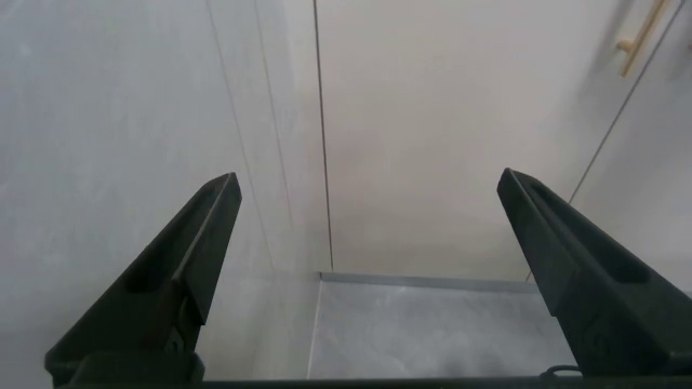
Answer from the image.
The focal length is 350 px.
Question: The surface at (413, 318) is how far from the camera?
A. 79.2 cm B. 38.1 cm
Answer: A

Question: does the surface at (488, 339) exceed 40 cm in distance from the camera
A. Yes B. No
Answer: A

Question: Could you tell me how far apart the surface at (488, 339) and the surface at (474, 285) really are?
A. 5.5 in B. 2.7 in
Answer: A

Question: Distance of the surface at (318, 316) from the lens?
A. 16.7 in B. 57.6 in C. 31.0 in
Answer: C

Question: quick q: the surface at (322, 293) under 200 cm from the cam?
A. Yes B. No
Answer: A

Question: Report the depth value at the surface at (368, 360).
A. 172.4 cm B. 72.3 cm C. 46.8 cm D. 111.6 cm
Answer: B

